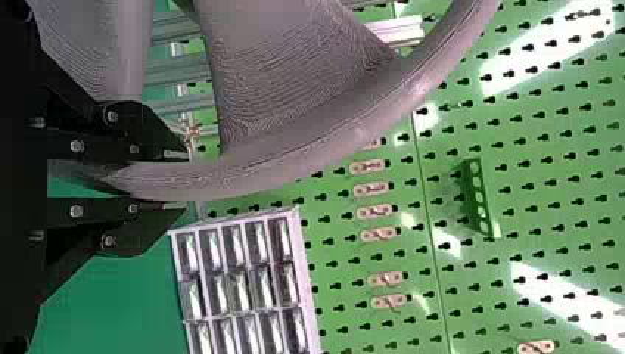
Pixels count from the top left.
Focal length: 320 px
farther from lens, the point at (577, 216) or the point at (238, 261) - The point at (577, 216).
distance camera to the point at (537, 132) - 68.4 centimetres.
viewer distance to the point at (603, 241) - 67.7 centimetres.
sensor-to-point at (557, 133) distance - 68.2 centimetres.
